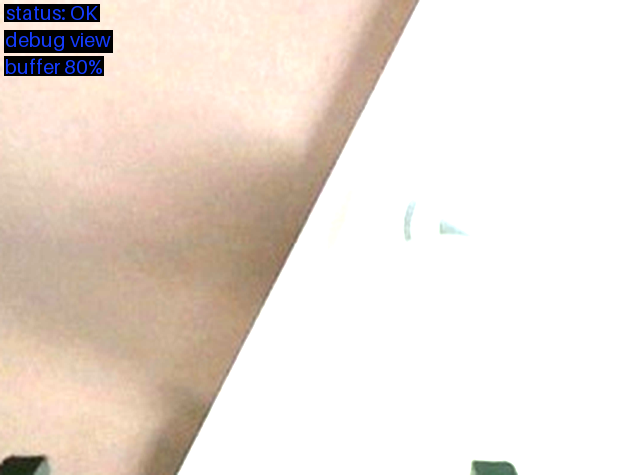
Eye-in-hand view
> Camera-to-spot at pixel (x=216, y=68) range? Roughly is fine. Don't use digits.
Two hundred ten millimetres
